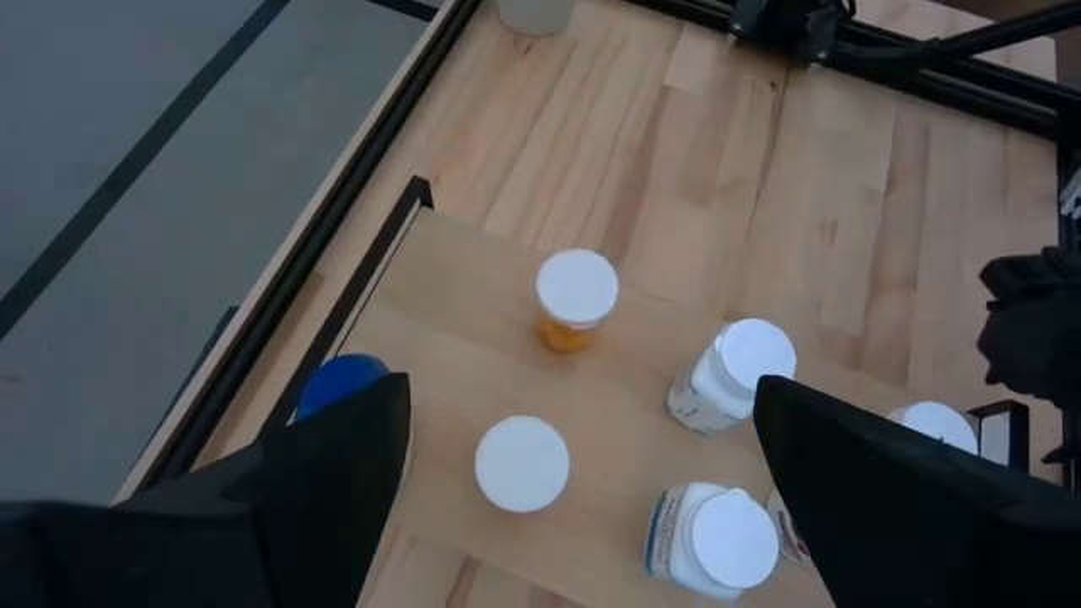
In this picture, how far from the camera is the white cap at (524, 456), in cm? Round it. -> 26 centimetres.
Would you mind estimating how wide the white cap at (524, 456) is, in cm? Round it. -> 4 centimetres.
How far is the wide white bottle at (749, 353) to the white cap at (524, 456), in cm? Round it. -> 13 centimetres.
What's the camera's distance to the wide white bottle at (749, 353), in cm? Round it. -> 28 centimetres.
